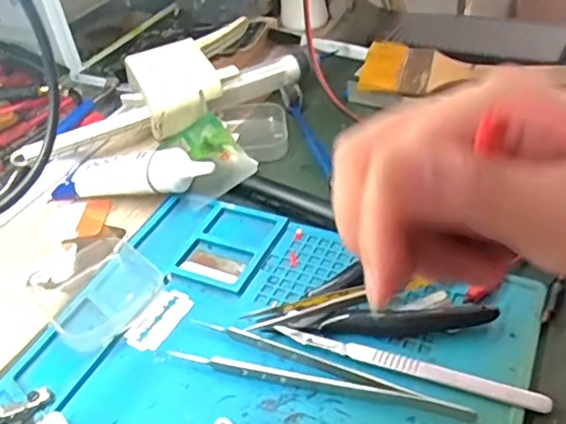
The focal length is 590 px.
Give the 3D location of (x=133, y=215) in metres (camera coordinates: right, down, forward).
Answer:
(-0.106, 0.002, 0.421)

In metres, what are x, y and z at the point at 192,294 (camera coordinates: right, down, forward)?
(-0.053, 0.049, 0.348)

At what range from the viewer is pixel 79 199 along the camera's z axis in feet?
1.425

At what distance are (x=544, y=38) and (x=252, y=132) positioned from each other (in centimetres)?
27.9

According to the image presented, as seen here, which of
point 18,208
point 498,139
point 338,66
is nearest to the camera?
point 498,139

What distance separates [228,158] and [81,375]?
18.2 cm

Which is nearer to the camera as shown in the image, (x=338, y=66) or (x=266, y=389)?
(x=266, y=389)

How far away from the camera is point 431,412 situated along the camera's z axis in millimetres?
277

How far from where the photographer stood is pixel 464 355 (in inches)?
11.71

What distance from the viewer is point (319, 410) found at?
28.4 cm

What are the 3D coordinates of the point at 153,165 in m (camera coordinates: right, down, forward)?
(-0.089, -0.032, 0.406)

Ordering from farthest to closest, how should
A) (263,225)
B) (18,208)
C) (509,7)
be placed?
1. (509,7)
2. (18,208)
3. (263,225)

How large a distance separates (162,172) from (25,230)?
107 mm

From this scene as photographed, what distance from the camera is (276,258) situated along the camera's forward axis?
1.197 ft

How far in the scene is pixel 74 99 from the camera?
1.760ft

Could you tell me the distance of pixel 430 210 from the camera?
16.8 cm

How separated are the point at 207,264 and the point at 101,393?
0.100 m

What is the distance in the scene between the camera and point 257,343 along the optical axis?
12.34 inches

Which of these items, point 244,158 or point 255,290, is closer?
point 255,290

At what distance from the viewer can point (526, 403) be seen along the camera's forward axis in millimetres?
272

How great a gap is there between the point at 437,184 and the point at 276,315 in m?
0.174

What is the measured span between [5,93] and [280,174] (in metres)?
0.258

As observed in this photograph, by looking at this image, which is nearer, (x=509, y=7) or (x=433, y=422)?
(x=433, y=422)
